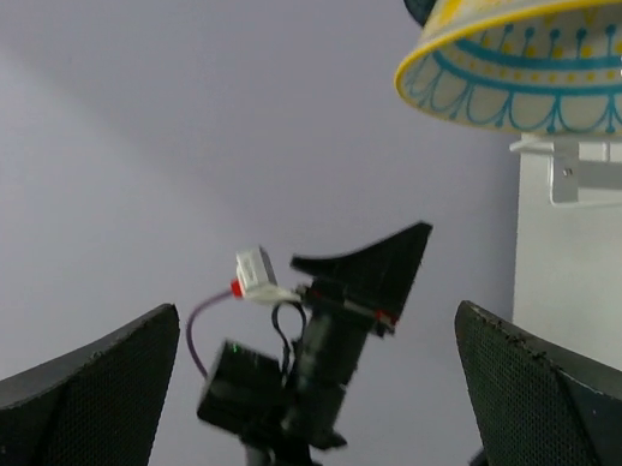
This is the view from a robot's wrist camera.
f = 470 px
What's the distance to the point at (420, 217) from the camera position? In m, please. 0.756
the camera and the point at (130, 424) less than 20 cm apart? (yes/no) yes
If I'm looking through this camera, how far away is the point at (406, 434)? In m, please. 0.748
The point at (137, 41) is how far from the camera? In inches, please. 28.5
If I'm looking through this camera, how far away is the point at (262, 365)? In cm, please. 39.4
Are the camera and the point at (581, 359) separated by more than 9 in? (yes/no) no
